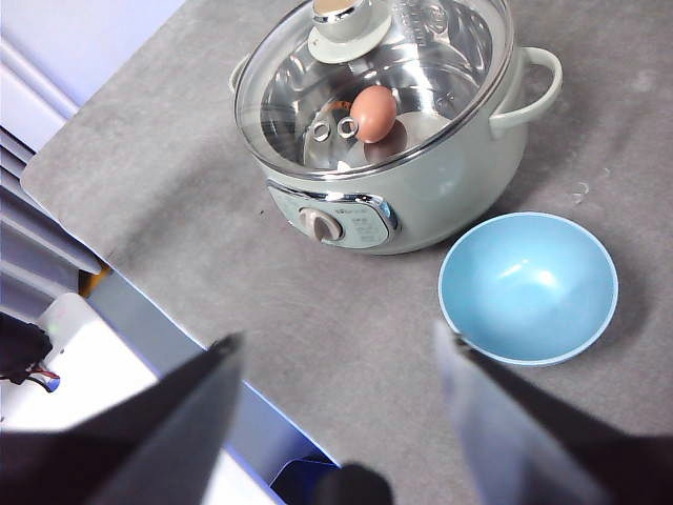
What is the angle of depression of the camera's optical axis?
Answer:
Roughly 54°.
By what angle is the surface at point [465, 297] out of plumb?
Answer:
Roughly 33°.
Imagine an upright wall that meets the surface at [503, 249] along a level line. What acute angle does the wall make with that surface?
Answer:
Roughly 30°.
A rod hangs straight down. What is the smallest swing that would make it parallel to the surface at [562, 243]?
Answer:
Roughly 22°.
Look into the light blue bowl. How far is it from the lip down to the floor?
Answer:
Roughly 47 mm.
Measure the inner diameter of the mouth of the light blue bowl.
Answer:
Roughly 109 mm.
